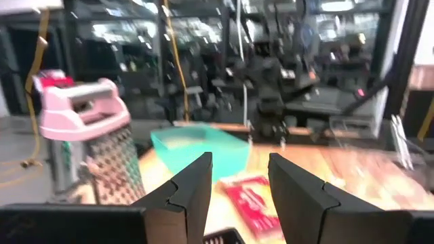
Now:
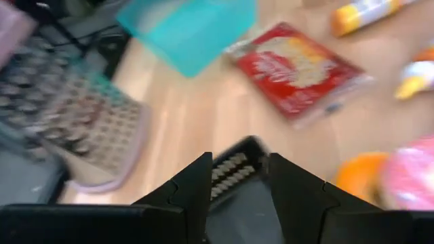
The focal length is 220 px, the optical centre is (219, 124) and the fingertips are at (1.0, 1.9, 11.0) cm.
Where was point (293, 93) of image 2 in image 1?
[262, 218]
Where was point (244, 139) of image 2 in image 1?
[227, 229]
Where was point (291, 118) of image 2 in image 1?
[258, 233]
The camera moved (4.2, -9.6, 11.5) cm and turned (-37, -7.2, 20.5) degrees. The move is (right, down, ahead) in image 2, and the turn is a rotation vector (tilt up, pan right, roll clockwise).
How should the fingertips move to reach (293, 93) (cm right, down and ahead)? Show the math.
Same point in image 1: (262, 218)
Lens distortion: small
With the camera's turn undone = (262, 218) rotated by (37, 7.2, -20.5) degrees = (295, 47)
Disparity in y = 47 - 93 = -46 px
Pixels from centre = 47 - 124 = -77 px
Depth = (focal length * move down - pixels from centre * move ahead) / disparity = (220 * (-9.6) - (-77) * 11.5) / (-46) = (-2112 - (-885.5)) / (-46) = -1226.5 / (-46) = 26.7 cm
Right of the camera: about 9.2 cm
Down from the camera: about -3.7 cm
From the fingertips = (right, down, depth) - fingertips = (9.2, -3.7, 26.7) - (1.0, 1.9, 11.0) = (8.2, -5.6, 15.7) cm
Between the fingers? no
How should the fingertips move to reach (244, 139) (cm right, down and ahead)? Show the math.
Same point in image 1: (227, 229)
Lens distortion: small
With the camera's turn undone = (227, 229) rotated by (37, 7.2, -20.5) degrees = (263, 69)
Disparity in y = 69 - 139 = -70 px
Pixels from centre = 69 - 124 = -55 px
Depth = (focal length * move down - pixels from centre * move ahead) / disparity = (220 * (-9.6) - (-55) * 11.5) / (-70) = (-2112 - (-632.5)) / (-70) = -1479.5 / (-70) = 21.1 cm
Right of the camera = (x - centre x) * depth / focal length = (244 - 219) * 21.1 / 220 = 2.4 cm
Down from the camera = (y - centre y) * depth / focal length = (139 - 124) * 21.1 / 220 = 1.4 cm
From the fingertips = (right, down, depth) - fingertips = (2.4, 1.4, 21.1) - (1.0, 1.9, 11.0) = (1.4, -0.5, 10.1) cm
Between the fingers? no
